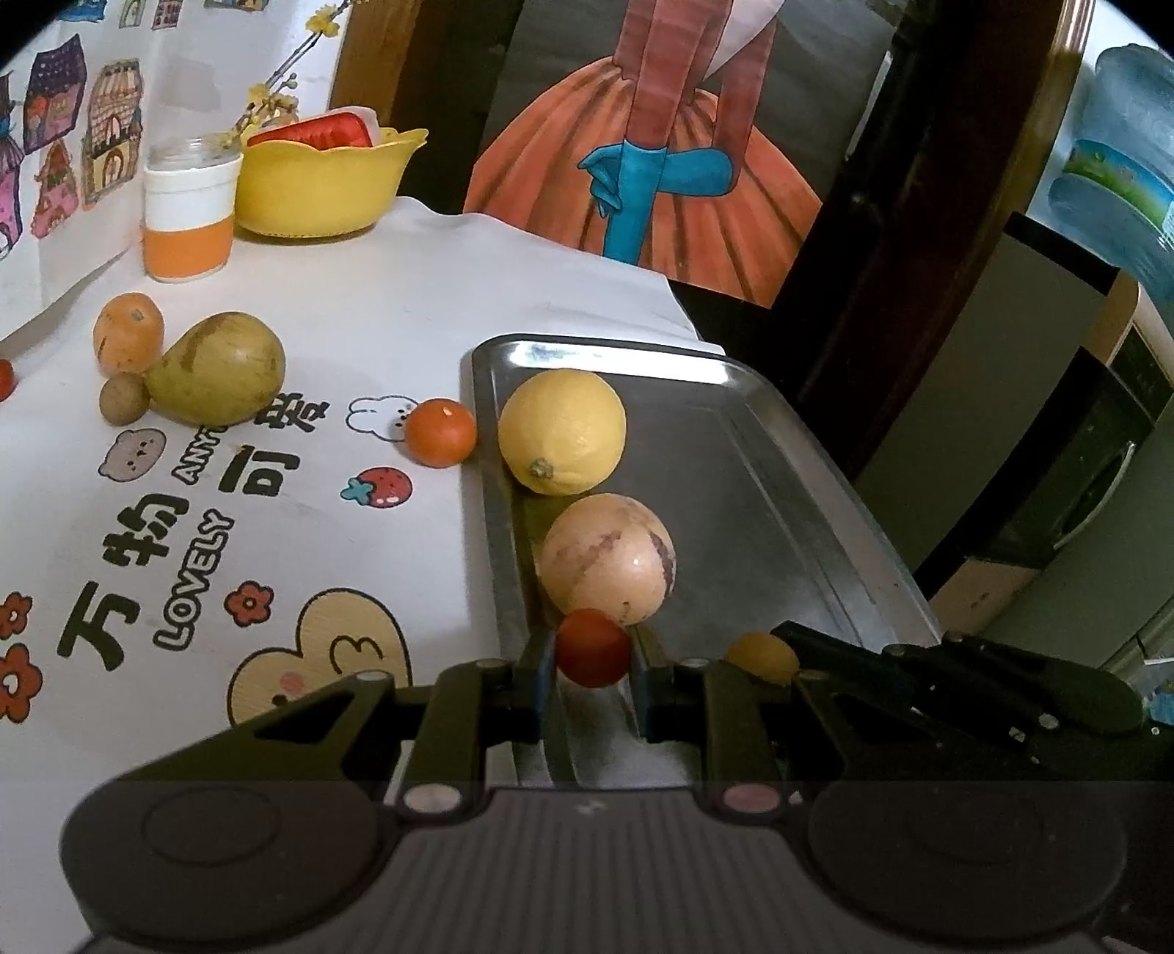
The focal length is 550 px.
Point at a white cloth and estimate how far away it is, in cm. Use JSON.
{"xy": [381, 312], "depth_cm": 33.6}
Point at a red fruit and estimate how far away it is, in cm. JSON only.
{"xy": [593, 647], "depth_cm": 14.7}
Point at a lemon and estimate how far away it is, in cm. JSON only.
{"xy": [564, 425], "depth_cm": 21.7}
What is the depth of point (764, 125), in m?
0.70
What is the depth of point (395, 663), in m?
0.17
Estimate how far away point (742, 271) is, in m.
0.90
